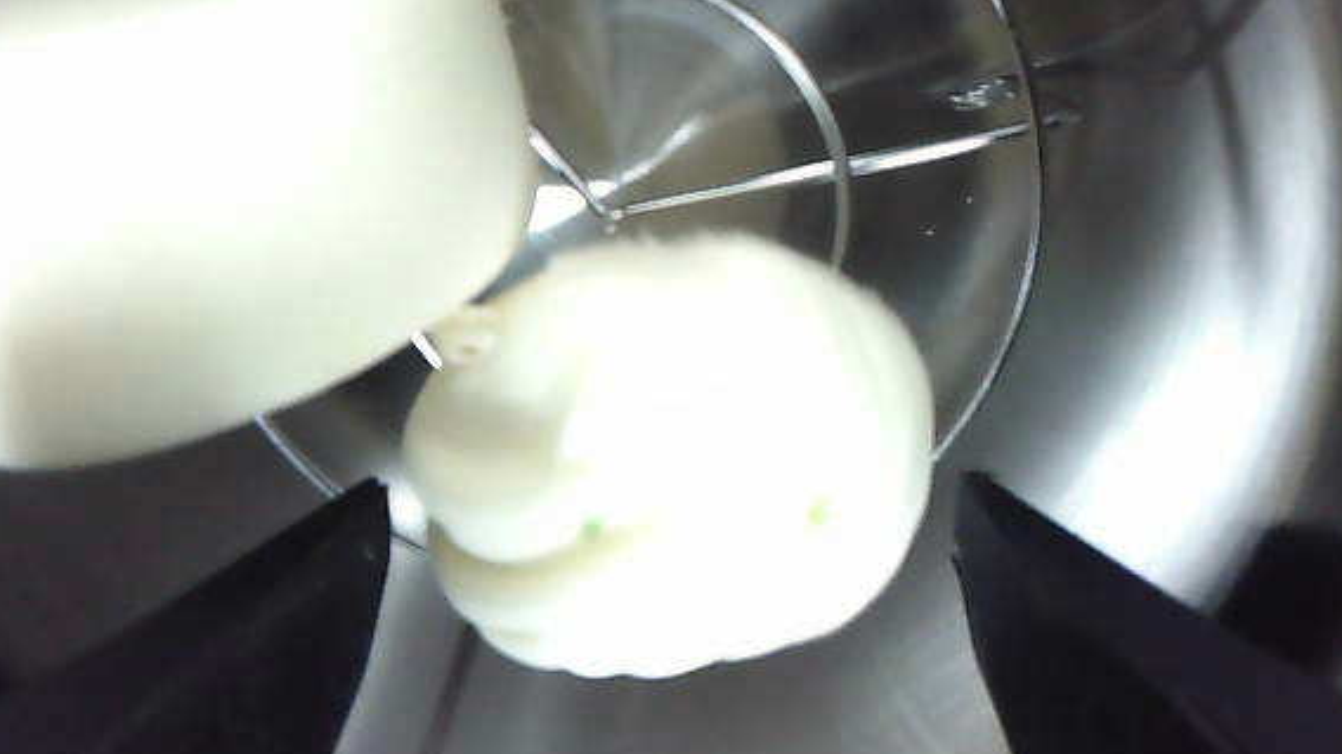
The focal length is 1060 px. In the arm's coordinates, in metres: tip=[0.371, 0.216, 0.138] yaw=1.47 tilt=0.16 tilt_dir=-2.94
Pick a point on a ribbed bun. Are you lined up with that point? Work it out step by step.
Ribbed bun: at (676, 447)
Going straight down, the gripper lands at: (679, 512)
Error right in the image ~ 0.000 m
Error up in the image ~ 0.011 m
Image right, in the arm's axes = (cos(yaw), sin(yaw)) = (cos(1.47), sin(1.47)) = (0.101, 0.995)
Image up, in the arm's axes = (-sin(yaw), cos(yaw)) = (-0.995, 0.101)
Move = error right * image right + error up * image up = 0.000 * (0.101, 0.995) + 0.011 * (-0.995, 0.101) = (-0.011, 0.001) m
Goal = tip + move = (0.371, 0.216) + (-0.011, 0.001) = (0.360, 0.217) m
Length of the move = sqrt((-0.011)**2 + 0.001**2) = 0.011 m
Lined up (within 0.02 m)? 0.011 < 0.02, so yes
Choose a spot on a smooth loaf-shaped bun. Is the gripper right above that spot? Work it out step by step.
Smooth loaf-shaped bun: at (183, 213)
Going straight down, the gripper lands at: (679, 512)
Error right in the image ~ -0.040 m
Error up in the image ~ 0.039 m
Image right, in the arm's axes = (cos(yaw), sin(yaw)) = (cos(1.47), sin(1.47)) = (0.101, 0.995)
Image up, in the arm's axes = (-sin(yaw), cos(yaw)) = (-0.995, 0.101)
Move = error right * image right + error up * image up = -0.040 * (0.101, 0.995) + 0.039 * (-0.995, 0.101) = (-0.043, -0.036) m
Goal = tip + move = (0.371, 0.216) + (-0.043, -0.036) = (0.328, 0.180) m
Length of the move = sqrt((-0.043)**2 + (-0.036)**2) = 0.056 m
Lined up (within 0.02 m)? 0.056 >= 0.02, so no
